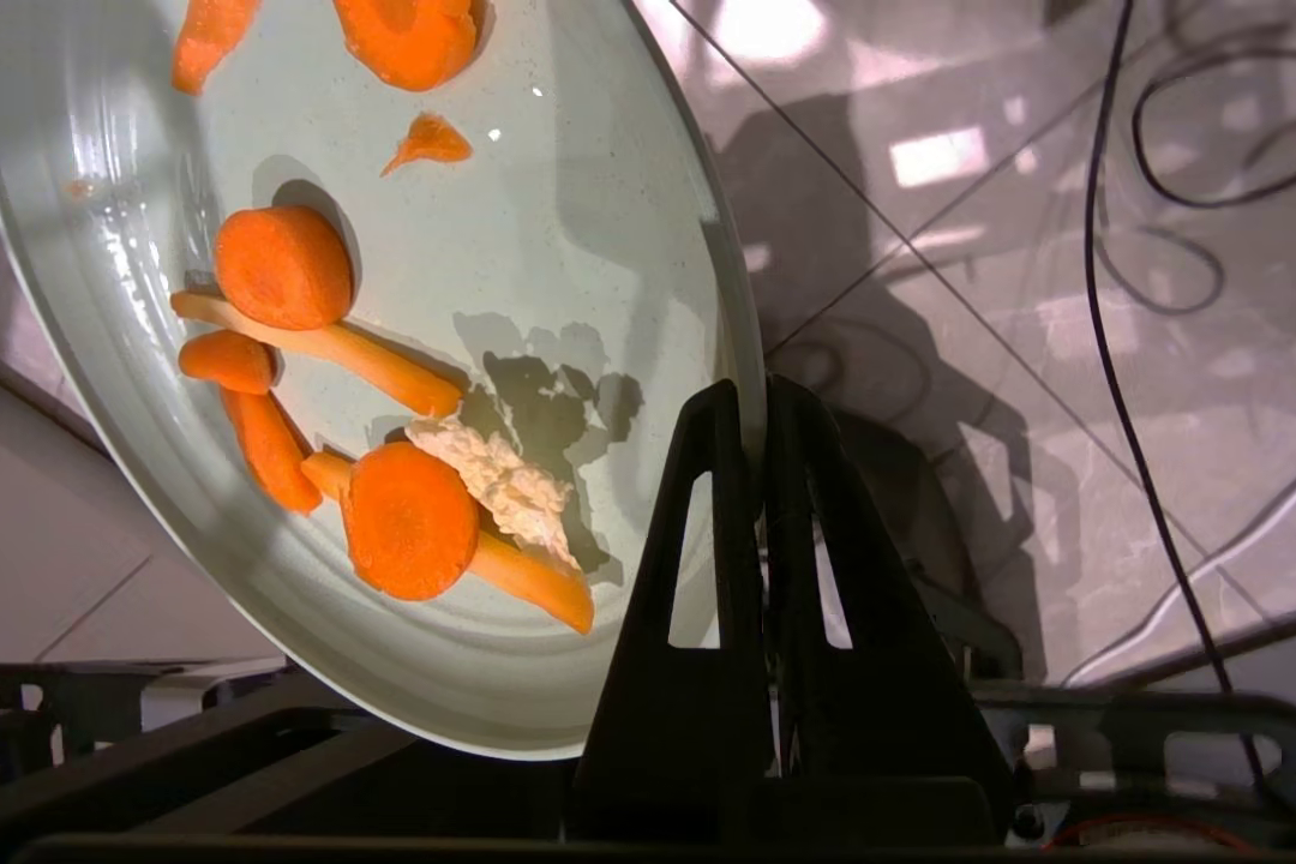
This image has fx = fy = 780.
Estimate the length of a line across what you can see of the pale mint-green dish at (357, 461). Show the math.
Real size ~ 14.4 cm
Opposite edges: (357, 64), (357, 701)
Apparent size = 701 - 64 = 637 px
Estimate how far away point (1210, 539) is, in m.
0.682
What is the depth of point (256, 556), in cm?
19.9
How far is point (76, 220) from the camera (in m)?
0.170
